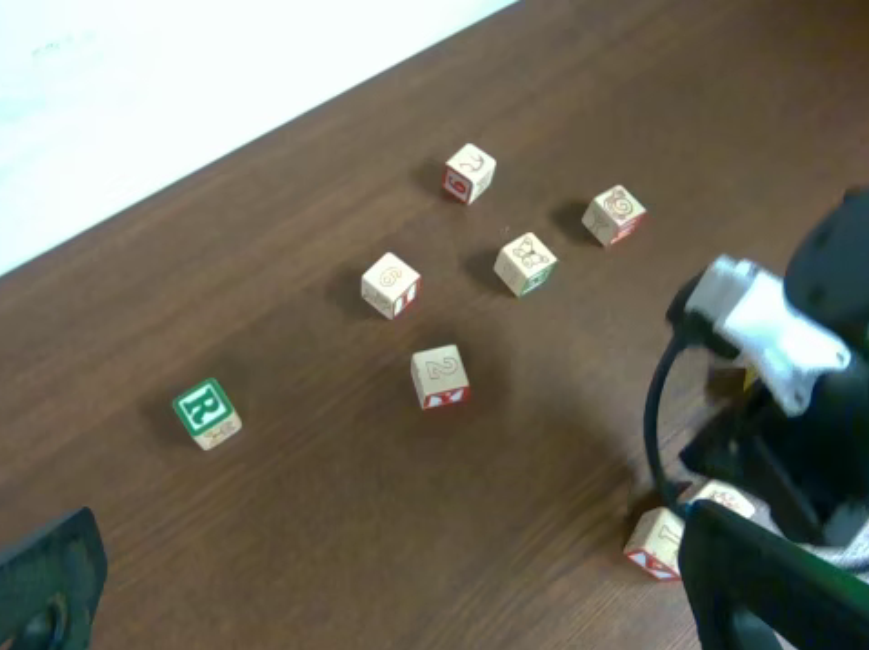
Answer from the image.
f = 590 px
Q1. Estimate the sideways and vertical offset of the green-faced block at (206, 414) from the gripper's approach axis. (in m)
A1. Left by 0.119 metres, then down by 0.140 metres

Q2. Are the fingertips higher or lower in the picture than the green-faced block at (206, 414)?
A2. Lower

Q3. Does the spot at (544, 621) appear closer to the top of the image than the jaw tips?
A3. No

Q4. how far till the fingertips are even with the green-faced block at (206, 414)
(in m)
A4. 0.237 metres

